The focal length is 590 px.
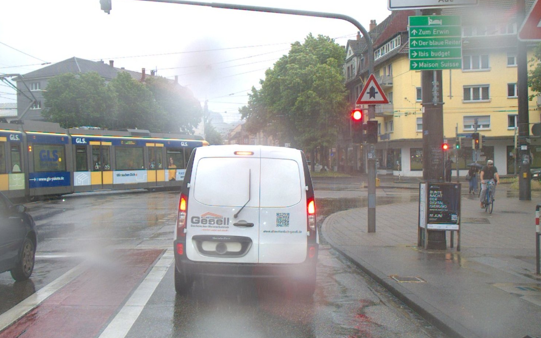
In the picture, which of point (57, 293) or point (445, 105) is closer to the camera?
point (57, 293)

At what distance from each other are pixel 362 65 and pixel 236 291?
261 inches

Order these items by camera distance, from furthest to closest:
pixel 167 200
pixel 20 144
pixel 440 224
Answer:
pixel 20 144 → pixel 440 224 → pixel 167 200

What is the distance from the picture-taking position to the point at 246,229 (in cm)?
682

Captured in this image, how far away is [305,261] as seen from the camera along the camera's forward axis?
269 inches

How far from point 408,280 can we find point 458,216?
13.4ft

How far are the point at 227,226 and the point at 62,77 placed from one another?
3004 inches

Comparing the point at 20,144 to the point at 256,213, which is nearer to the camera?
the point at 256,213

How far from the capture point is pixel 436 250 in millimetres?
11413

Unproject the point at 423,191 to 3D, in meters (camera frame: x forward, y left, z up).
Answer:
(12.17, -3.11, -0.44)

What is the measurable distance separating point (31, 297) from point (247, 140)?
3.81 metres

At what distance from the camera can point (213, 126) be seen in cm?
683

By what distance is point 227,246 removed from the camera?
6781 millimetres

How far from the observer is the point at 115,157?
31.0 m

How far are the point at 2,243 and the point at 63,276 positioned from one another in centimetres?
155

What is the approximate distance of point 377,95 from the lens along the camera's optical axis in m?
14.9

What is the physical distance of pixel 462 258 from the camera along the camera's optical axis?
38.5 ft

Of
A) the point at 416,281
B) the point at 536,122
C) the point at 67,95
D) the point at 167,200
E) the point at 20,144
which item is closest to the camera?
the point at 167,200

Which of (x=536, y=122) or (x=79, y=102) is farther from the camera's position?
(x=79, y=102)

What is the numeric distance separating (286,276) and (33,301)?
2.91 m

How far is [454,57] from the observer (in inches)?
452

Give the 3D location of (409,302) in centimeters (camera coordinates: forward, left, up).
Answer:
(700, -163, -149)

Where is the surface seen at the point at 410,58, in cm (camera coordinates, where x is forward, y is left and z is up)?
(1135, -267, 200)
